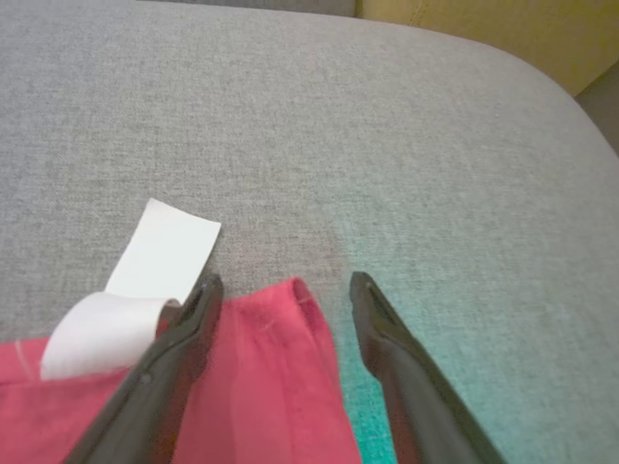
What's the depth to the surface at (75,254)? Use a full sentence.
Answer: The surface at (75,254) appears at a camera distance of 9.3 cm.
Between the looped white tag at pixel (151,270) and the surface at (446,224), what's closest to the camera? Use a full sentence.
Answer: The nearer to the camera, of the looped white tag at pixel (151,270) and the surface at (446,224), is the looped white tag at pixel (151,270).
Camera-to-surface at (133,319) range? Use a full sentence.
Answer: Judging by eye, the surface at (133,319) is 8.0 cm from the camera.
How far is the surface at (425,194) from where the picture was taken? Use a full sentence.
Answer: The surface at (425,194) appears at a camera distance of 14.0 cm.
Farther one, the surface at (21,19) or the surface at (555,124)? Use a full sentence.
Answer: Of the surface at (21,19) and the surface at (555,124), the one farther from the camera is the surface at (555,124).
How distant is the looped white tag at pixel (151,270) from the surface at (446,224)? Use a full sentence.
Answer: The distance of the surface at (446,224) from the looped white tag at pixel (151,270) is about 11.4 cm.
